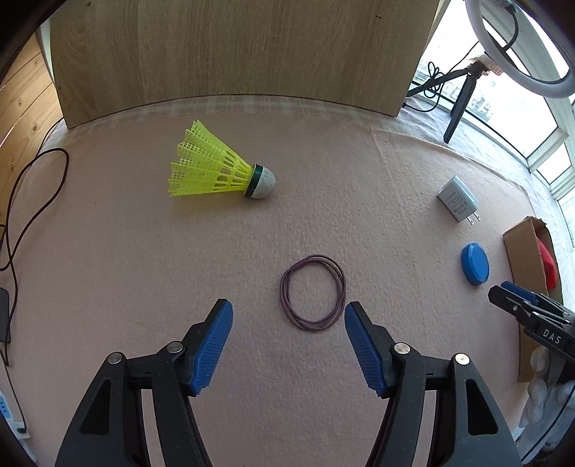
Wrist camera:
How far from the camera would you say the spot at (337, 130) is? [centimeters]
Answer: 23.3 centimeters.
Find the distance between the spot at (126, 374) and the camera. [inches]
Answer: 2.1 inches.
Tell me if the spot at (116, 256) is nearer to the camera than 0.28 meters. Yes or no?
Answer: Yes.
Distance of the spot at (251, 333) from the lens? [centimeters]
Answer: 13.9 centimeters.
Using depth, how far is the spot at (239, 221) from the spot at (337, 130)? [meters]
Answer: 0.165 meters.
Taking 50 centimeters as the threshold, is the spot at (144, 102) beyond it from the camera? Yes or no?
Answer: No.
